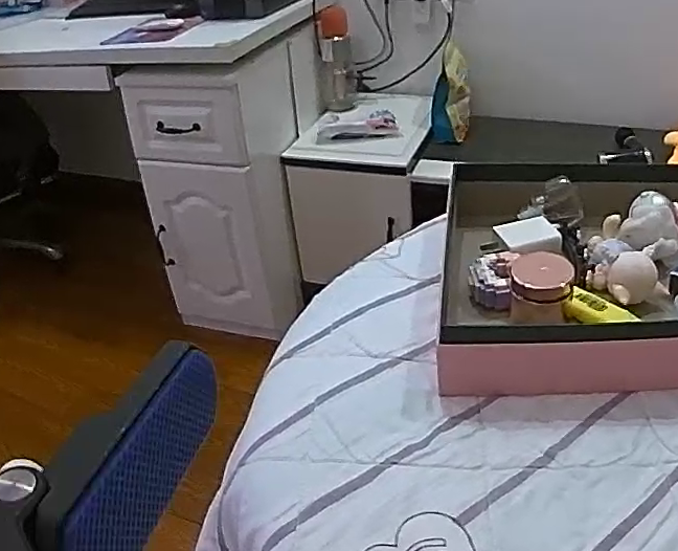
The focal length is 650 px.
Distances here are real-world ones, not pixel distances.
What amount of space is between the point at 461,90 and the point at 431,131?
0.123 metres

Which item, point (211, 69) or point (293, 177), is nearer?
point (211, 69)

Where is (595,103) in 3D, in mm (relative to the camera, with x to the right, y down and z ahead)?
(646, -430, 1495)

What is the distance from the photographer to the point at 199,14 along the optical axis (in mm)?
1434

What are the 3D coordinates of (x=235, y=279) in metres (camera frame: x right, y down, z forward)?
(-0.245, 0.013, 1.520)

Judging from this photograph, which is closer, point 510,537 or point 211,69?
point 510,537

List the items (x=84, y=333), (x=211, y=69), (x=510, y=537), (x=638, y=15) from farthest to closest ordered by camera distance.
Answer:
(x=84, y=333), (x=638, y=15), (x=211, y=69), (x=510, y=537)

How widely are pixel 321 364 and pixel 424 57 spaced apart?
4.262 ft

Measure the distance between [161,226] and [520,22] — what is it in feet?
3.303

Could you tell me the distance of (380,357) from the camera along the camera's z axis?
0.460m

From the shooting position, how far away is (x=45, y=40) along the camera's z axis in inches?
57.24

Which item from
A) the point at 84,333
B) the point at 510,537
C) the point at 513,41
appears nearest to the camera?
the point at 510,537

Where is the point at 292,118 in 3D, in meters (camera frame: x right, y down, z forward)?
(-0.114, -0.360, 1.478)

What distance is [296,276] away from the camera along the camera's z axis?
5.344ft

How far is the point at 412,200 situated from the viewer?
56.03 inches

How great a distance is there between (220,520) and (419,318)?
8.38 inches

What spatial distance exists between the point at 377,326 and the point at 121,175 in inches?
77.47

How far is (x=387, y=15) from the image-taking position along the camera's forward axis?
5.096ft

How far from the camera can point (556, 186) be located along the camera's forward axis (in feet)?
1.800

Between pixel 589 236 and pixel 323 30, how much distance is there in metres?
1.139

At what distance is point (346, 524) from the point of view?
0.347 metres

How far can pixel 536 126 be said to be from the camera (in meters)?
1.541

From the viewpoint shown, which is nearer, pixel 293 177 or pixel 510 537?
pixel 510 537
